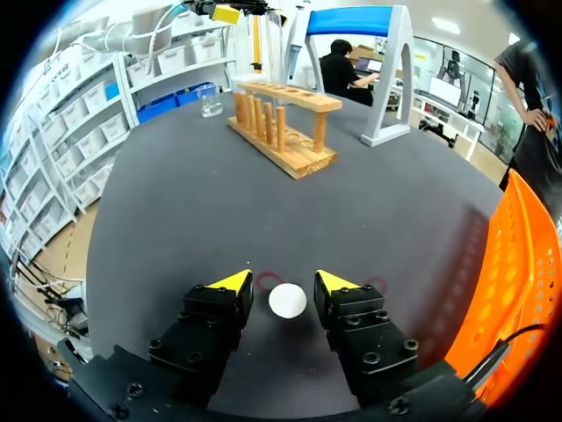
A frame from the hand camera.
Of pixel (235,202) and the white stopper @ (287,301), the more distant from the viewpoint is pixel (235,202).
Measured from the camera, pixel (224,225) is 17.2 cm away.
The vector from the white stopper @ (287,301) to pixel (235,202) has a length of 12.5 cm.
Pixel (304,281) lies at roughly 13.2 cm from the camera.
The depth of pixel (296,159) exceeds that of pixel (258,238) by 6.0 cm.
